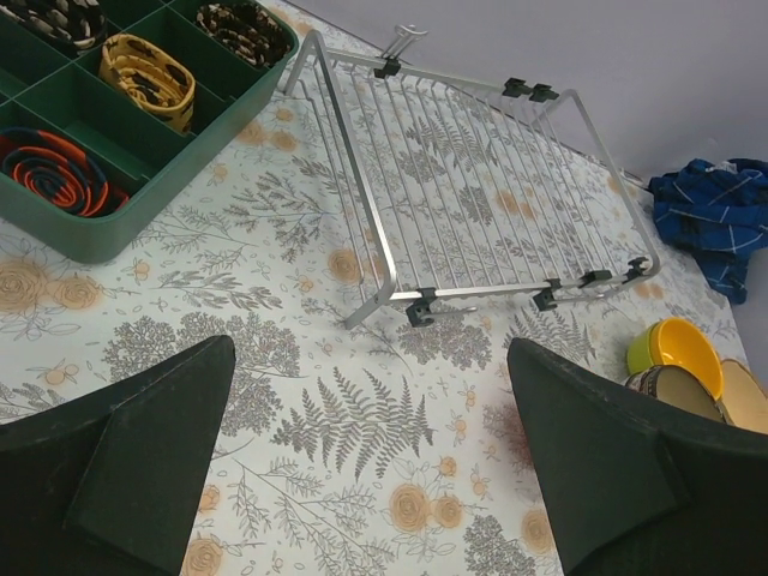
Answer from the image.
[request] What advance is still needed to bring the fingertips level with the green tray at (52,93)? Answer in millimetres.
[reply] Looks like 269 millimetres.
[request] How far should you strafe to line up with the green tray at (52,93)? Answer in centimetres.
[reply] Around 25.2 centimetres to the left.
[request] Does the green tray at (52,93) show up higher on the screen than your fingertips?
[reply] Yes.
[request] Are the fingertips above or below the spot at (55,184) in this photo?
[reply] The fingertips appear below the spot at (55,184) in the photo.
